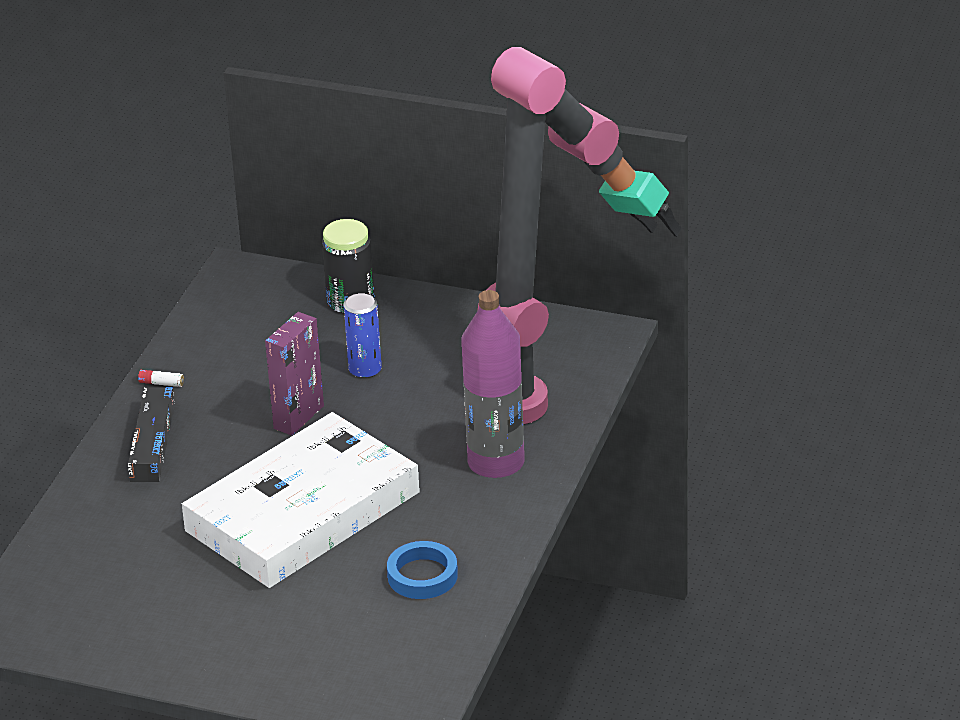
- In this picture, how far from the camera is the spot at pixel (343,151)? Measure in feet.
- 17.8 feet
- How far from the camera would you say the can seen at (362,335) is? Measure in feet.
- 16.8 feet
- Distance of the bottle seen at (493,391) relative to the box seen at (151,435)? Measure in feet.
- 1.8 feet
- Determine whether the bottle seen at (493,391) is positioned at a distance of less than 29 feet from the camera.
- Yes
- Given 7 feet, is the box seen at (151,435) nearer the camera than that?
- No
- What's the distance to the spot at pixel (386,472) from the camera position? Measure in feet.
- 16.0 feet
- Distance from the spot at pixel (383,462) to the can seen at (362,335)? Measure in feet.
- 0.9 feet
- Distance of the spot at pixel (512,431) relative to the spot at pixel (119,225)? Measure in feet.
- 6.8 feet
